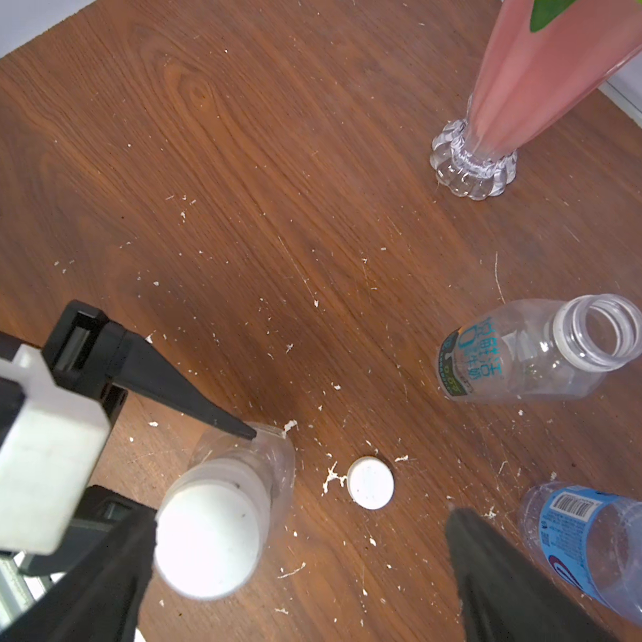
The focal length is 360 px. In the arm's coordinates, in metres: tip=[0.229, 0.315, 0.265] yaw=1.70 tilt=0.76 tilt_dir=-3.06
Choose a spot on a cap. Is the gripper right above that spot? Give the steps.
Cap: at (208, 533)
Where the gripper would land: (276, 467)
Gap right in the image ~ -0.027 m
Gap up in the image ~ -0.010 m
Image right, in the arm's axes = (cos(yaw), sin(yaw)) = (cos(1.70), sin(1.70)) = (-0.129, 0.992)
Image up, in the arm's axes = (-sin(yaw), cos(yaw)) = (-0.992, -0.129)
Move = gap right * image right + gap up * image up = -0.027 * (-0.129, 0.992) + (-0.010) * (-0.992, -0.129) = (0.013, -0.025) m
New position = tip + move = (0.229, 0.315) + (0.013, -0.025) = (0.242, 0.290) m
Length of the move = sqrt(0.013**2 + (-0.025)**2) = 0.028 m
Lined up (within 0.02 m)? 0.028 >= 0.02, so no
